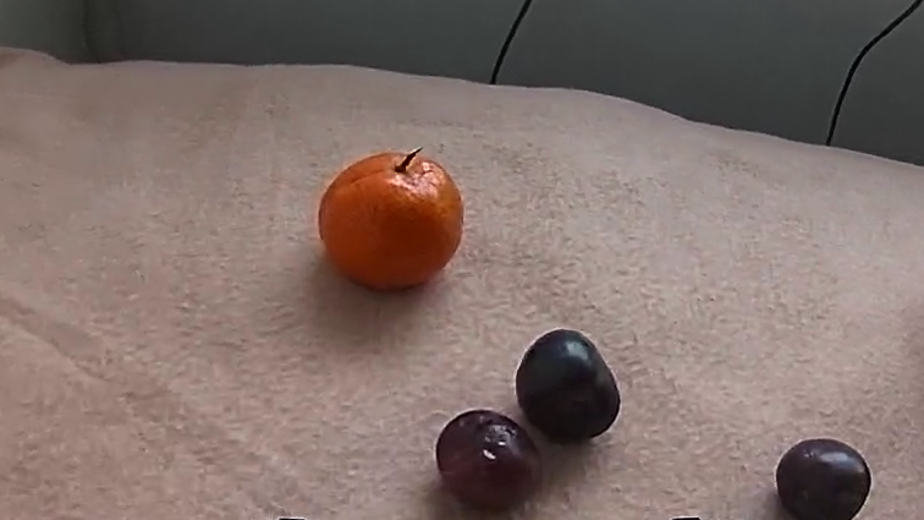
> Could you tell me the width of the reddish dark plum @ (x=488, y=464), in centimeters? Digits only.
2.4
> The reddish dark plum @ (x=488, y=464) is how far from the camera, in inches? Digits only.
6.4
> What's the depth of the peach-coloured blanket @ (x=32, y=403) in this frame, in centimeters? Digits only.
16.5
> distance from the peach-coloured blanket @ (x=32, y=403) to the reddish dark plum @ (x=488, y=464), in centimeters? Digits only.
11.6
